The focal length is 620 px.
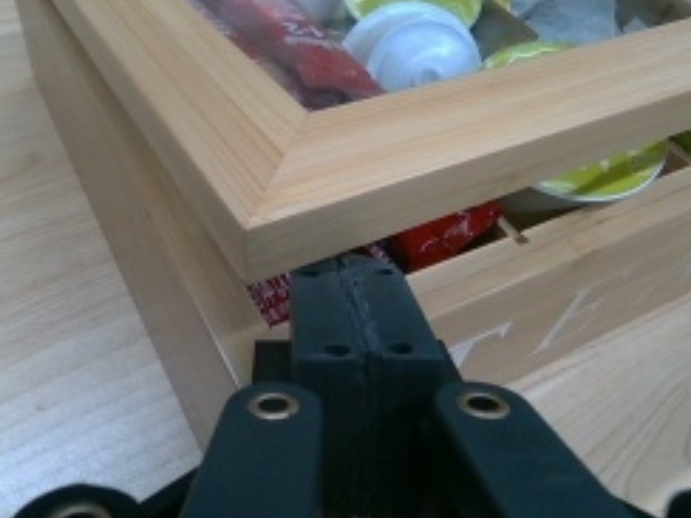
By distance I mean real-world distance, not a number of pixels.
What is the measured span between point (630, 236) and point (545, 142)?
0.252ft

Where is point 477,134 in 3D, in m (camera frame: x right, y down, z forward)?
(0.020, -0.019, 0.099)

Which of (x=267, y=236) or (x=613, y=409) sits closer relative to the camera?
(x=267, y=236)

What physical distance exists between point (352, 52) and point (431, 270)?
0.296 feet

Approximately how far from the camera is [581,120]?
0.348 feet

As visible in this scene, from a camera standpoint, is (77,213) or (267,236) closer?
(267,236)

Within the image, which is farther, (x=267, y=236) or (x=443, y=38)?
(x=443, y=38)

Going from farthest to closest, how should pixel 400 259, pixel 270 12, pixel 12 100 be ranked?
1. pixel 12 100
2. pixel 270 12
3. pixel 400 259

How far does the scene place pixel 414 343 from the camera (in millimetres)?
83

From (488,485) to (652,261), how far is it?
0.16 metres

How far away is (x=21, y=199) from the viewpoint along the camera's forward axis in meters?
0.23

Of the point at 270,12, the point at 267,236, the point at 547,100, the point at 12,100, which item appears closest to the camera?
the point at 267,236

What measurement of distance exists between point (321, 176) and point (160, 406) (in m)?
0.13

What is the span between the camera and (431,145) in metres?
0.10

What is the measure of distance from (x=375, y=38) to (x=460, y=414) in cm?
15.6

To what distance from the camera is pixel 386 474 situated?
8.2 cm

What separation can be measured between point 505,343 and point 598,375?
6.6cm

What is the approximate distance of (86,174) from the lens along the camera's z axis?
0.728ft

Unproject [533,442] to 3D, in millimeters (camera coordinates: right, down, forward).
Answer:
(20, 20, 67)

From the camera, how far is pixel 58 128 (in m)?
0.25

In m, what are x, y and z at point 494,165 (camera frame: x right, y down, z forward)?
(0.023, -0.015, 0.099)

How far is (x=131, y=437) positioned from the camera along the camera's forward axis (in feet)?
0.59

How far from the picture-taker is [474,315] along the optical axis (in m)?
0.15
